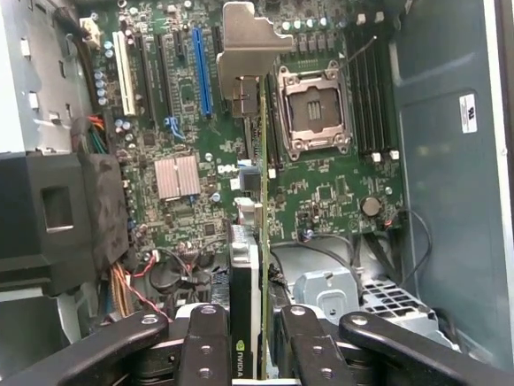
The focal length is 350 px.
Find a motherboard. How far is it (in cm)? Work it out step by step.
Position in the image: (190, 155)
Edge pixels: (106, 129), (391, 92)
Size in the image = √((391 − 106)² + (129 − 92)²) = 287 px
True size ≈ 31.0 cm
Depth = focal length × true size / size in the image = 350 × 31.0 / 287 = 37.8 cm
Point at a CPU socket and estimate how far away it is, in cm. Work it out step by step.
Position in the image: (314, 113)
Edge pixels: (308, 72), (318, 148)
Size in the image = √((318 − 308)² + (148 − 72)²) = 77 px
True size ≈ 8.3 cm
Depth = focal length × true size / size in the image = 350 × 8.3 / 77 = 37.7 cm
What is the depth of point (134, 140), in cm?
37.6
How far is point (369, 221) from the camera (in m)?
0.392
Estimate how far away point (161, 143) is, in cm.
37.8
